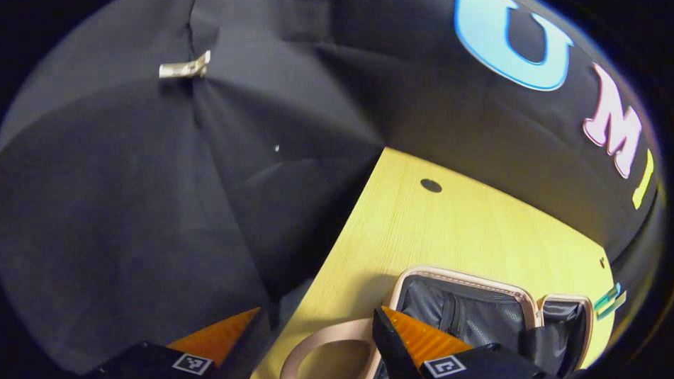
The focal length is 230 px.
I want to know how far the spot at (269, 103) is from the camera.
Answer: I'd say 45.8 cm.
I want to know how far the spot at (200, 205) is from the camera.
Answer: I'd say 41.5 cm.
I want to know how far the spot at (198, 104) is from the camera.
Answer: I'd say 35.3 cm.
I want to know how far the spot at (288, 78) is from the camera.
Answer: I'd say 45.3 cm.
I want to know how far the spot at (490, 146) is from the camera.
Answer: I'd say 48.4 cm.
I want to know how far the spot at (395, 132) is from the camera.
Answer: I'd say 59.8 cm.
